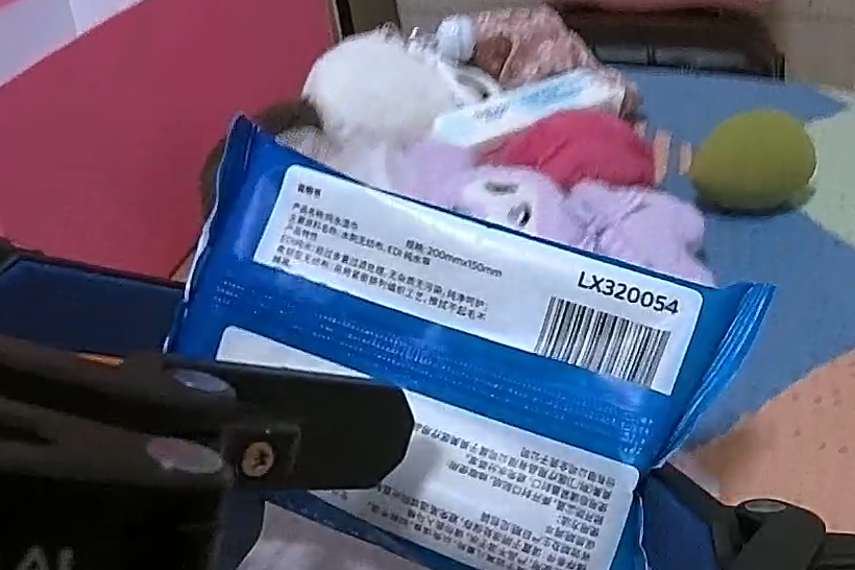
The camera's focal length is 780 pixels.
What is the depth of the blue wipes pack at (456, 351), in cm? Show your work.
Physical span ≈ 6.3 cm
Endpoints: (394, 550), (496, 225)
Apparent span = √((496 − 394)² + (550 − 225)²) = 341 px
Distance = focal length × physical span ÷ apparent span = 780 × 6.3 ÷ 341 = 14.4 cm
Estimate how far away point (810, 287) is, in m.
0.26
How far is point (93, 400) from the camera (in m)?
0.07
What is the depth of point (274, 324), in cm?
15.3
